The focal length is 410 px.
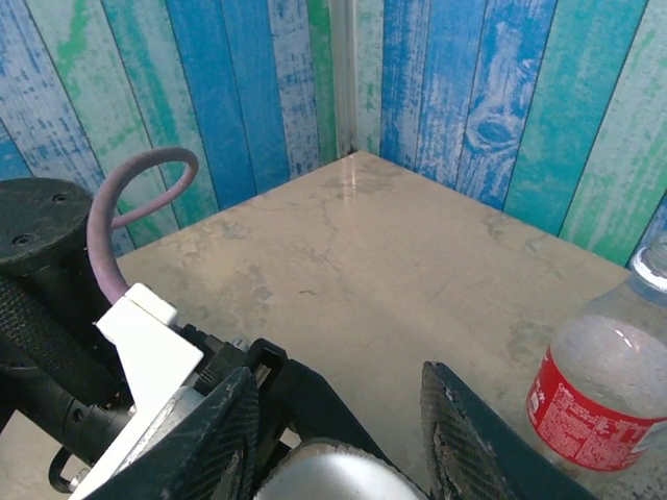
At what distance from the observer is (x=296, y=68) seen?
742 millimetres

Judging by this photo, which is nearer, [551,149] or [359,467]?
[359,467]

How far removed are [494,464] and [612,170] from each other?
1.900 feet

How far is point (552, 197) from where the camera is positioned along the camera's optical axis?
0.59 meters

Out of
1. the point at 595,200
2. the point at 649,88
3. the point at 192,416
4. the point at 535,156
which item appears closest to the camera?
the point at 192,416

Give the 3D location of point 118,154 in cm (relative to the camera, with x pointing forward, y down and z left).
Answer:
(61.0, -14.0, 32.4)

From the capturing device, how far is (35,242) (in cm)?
13.5

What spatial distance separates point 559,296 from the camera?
0.50 metres

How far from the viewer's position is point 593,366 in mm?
217

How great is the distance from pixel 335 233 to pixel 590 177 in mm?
361

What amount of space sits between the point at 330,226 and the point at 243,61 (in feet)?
1.02

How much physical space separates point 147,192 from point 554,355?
62.9 cm

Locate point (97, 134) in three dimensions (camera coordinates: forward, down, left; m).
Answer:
(0.580, -0.162, 0.338)

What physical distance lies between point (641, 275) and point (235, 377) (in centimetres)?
19.7

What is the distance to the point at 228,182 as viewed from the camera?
29.94 inches

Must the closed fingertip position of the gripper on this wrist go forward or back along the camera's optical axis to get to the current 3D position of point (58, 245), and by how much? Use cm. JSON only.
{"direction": "forward", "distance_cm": 4.2}

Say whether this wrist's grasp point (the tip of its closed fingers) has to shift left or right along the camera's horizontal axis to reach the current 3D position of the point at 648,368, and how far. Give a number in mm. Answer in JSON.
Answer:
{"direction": "right", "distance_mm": 157}

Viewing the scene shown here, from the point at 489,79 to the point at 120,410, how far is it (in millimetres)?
618

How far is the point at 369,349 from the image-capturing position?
1.510ft

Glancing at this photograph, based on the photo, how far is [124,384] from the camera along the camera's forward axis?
0.569 ft

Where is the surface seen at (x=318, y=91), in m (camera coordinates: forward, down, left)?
(0.797, -0.306, 0.030)

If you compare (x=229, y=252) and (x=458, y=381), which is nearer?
(x=458, y=381)

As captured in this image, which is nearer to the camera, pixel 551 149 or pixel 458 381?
pixel 458 381

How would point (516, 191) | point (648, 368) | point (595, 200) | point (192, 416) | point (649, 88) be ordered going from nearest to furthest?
point (192, 416) → point (648, 368) → point (649, 88) → point (595, 200) → point (516, 191)

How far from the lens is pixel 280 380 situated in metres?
0.17

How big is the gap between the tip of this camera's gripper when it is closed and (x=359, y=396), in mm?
343

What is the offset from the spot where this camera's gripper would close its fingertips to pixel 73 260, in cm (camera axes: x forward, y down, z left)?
(4.9, -2.8, 9.4)
